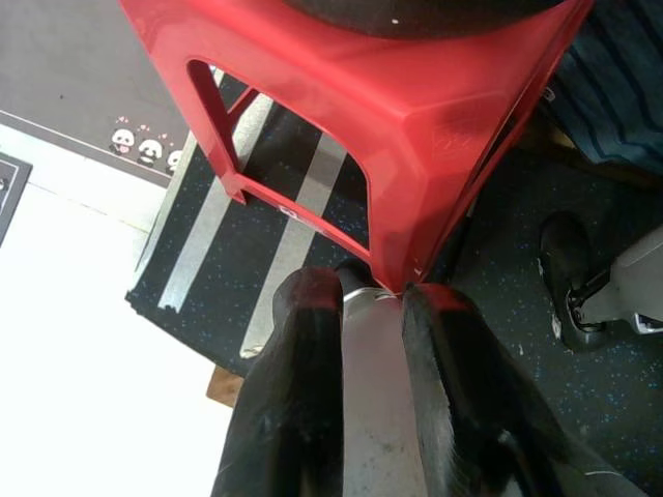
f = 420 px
| farther one between pixel [435, 349] and the stool near [414, 103] | the stool near [414, 103] |
| extra depth of pixel [255, 225] over pixel [287, 24] | 45.4 centimetres |
| the stool near [414, 103]–pixel [531, 335] distance | 54.5 centimetres |
| d(pixel [643, 267], pixel [287, 24]) | 41.5 centimetres |
| pixel [643, 267] observed depth | 41.6 centimetres |
| measured depth of pixel [464, 245] | 65.5 centimetres |
